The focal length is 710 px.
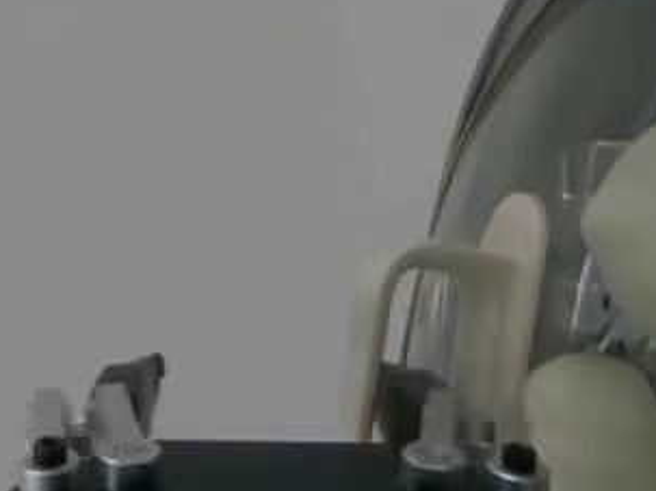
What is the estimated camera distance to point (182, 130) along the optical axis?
20.75 inches

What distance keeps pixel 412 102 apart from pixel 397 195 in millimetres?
73

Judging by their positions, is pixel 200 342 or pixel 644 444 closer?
pixel 644 444

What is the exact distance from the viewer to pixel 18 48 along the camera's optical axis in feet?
1.67

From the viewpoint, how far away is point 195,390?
1.709 feet

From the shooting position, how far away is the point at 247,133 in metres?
0.53

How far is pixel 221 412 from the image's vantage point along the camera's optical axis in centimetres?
52.3

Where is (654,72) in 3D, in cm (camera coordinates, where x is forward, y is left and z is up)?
(26.4, -11.4, 6.2)

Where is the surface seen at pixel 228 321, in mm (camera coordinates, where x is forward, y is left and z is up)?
(526, 75, -56)

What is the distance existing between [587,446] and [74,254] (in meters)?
0.37

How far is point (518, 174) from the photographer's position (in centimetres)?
30.6

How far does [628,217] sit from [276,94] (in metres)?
0.35

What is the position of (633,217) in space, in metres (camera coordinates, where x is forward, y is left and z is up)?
(0.229, -0.092, 0.009)

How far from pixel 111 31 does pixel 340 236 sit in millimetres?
235

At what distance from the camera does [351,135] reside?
0.55 m

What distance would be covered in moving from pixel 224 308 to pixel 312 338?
0.07 m

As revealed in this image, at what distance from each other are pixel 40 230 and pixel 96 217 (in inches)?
1.69

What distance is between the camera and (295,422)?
1.740ft

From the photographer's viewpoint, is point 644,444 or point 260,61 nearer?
point 644,444

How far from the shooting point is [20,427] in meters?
0.50

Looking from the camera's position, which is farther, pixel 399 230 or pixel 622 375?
pixel 399 230
